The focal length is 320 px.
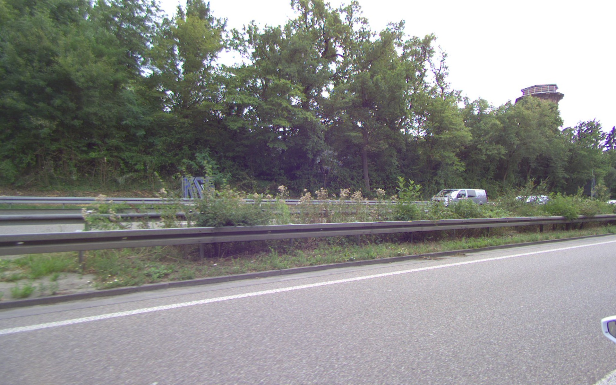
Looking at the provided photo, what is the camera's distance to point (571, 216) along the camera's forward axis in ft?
47.3

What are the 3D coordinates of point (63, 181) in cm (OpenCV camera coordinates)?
(-1472, -75, 1886)

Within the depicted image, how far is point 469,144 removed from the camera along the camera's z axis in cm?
4123

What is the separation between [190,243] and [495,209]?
11263mm

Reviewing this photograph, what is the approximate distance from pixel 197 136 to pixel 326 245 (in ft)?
66.7

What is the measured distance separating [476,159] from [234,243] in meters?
41.1

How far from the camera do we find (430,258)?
23.9 feet

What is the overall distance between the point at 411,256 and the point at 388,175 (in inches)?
1020

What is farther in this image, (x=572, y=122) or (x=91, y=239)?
(x=572, y=122)

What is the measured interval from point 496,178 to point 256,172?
35.6m

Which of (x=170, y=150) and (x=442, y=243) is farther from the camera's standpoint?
(x=170, y=150)

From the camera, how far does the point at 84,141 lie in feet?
67.1

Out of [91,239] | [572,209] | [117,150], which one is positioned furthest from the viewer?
[117,150]

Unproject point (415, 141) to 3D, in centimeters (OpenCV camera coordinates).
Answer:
(1134, -547, 3394)

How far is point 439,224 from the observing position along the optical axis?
31.3 feet

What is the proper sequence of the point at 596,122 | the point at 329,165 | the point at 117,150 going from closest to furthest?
the point at 117,150 < the point at 329,165 < the point at 596,122

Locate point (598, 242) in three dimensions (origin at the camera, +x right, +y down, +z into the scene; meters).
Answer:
(9.84, 1.56, 10.77)

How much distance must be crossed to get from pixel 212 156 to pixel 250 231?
19.7 meters

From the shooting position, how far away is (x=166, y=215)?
6488 millimetres

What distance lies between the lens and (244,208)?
264 inches

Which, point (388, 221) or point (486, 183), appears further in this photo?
point (486, 183)

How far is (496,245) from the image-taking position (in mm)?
9971

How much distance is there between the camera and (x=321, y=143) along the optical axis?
25733mm
